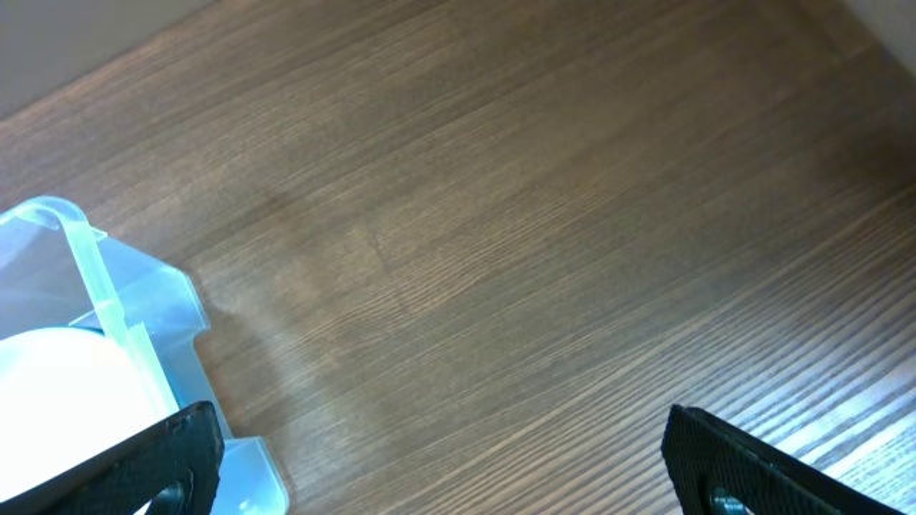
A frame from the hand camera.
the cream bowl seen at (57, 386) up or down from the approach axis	down
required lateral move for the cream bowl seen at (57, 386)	left
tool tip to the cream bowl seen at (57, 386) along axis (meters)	0.184
